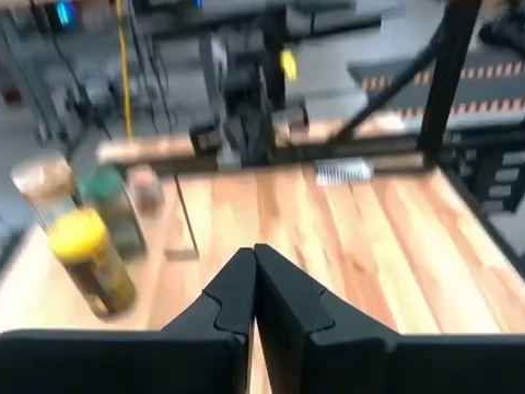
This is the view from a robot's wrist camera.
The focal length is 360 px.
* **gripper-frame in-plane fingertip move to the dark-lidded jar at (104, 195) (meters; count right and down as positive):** [-0.132, 0.061]
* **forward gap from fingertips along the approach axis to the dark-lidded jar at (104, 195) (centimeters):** 23.8
